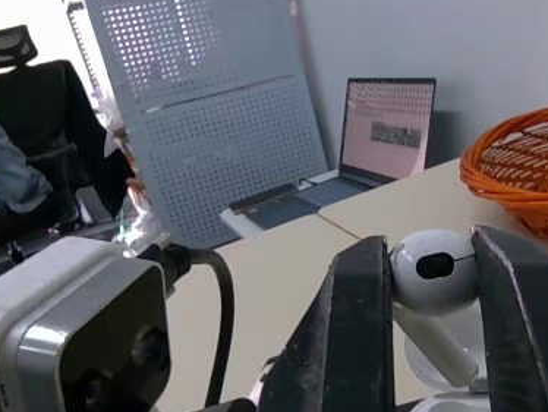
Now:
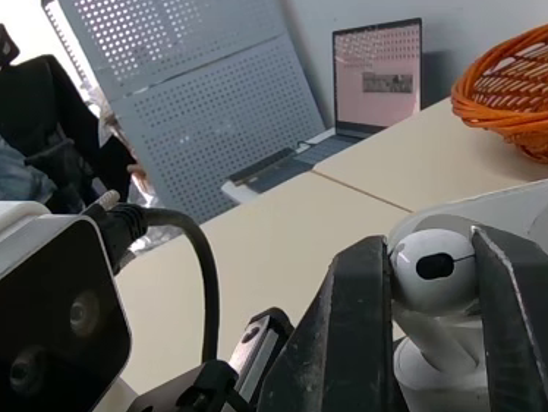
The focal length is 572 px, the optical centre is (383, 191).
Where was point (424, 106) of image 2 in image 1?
[429, 163]
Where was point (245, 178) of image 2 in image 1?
[245, 207]
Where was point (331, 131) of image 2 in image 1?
[334, 172]
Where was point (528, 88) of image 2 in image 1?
[532, 163]
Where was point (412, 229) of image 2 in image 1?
moved
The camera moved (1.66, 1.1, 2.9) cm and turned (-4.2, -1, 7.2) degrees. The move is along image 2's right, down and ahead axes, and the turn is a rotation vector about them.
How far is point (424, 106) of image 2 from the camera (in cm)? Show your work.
In image 1: (429, 163)
Lens distortion: small
Corrected for the turn = (429, 163) rotated by (4.2, 1, -7.2) degrees = (433, 115)
Shift in x = 433 - 424 = 9 px, too small to triangulate
Estimated depth ~ 102.8 cm
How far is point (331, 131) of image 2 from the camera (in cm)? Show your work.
In image 1: (334, 172)
Lens distortion: small
Corrected for the turn = (334, 172) rotated by (4.2, 1, -7.2) degrees = (339, 136)
Shift in x = 339 - 331 = 8 px, too small to triangulate
Estimated depth ~ 137.6 cm
